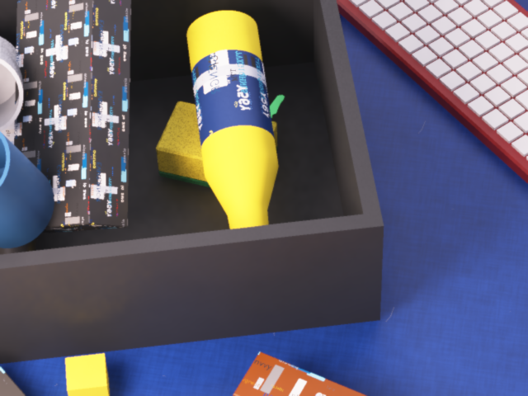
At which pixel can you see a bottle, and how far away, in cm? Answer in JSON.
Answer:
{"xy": [233, 115], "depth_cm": 139.3}

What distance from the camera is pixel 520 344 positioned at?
1.365 meters

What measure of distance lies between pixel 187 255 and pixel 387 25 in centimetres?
38.1

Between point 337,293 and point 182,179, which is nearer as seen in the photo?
point 337,293

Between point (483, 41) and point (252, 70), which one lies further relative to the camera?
point (483, 41)

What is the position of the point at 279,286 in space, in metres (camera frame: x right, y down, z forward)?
(0.012, 0.068, 1.333)

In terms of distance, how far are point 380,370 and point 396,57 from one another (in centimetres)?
32.8

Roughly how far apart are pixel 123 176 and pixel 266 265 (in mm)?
135

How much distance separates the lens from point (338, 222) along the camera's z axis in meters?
1.295

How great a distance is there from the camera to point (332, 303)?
135.8 cm

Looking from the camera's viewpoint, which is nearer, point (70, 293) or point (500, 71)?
point (70, 293)

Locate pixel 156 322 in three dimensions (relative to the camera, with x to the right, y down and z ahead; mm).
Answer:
(-83, 96, 1350)

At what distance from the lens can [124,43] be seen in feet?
4.453

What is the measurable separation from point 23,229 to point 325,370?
0.845ft

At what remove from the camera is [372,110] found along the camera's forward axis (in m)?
1.528

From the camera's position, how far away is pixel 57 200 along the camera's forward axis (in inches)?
53.08

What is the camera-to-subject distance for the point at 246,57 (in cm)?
142.7

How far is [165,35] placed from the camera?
1516 mm
